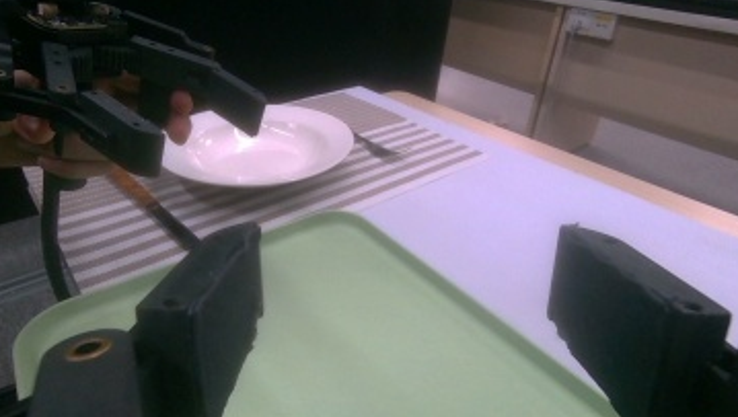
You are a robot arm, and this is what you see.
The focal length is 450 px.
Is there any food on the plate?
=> No, the plate is empty.
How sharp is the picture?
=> It is rather soft and grainy, with little fine detail.
Now determine: the plate at (280, 144) or pixel (208, 13), which is farther from the camera?
=> pixel (208, 13)
Find how much deeper pixel (155, 224) is than pixel (426, 311) in this image. I need it in centimeters. A rough figure will do. Number only.
=> 8
Which is farther from the spot the photo was taken from, pixel (247, 114) or pixel (272, 31)?
=> pixel (272, 31)
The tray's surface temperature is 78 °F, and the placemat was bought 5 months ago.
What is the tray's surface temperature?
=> The tray's surface temperature is 78 °F.
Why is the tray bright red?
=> It's actually light green.
